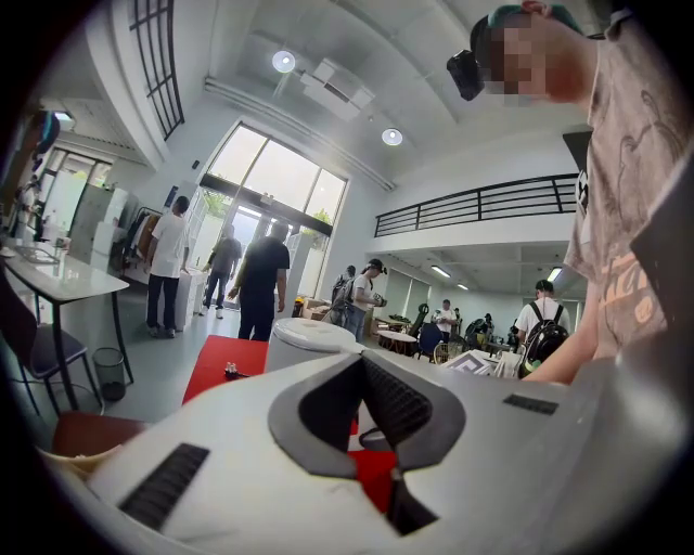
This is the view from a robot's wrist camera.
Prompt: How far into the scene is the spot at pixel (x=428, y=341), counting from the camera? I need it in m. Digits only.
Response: 2.11

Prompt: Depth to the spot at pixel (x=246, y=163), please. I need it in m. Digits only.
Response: 2.68

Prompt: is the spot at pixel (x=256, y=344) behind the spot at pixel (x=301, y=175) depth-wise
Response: No.

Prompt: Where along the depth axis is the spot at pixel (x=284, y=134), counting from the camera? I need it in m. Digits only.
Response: 2.79

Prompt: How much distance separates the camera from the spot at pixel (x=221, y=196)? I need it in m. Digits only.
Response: 2.52

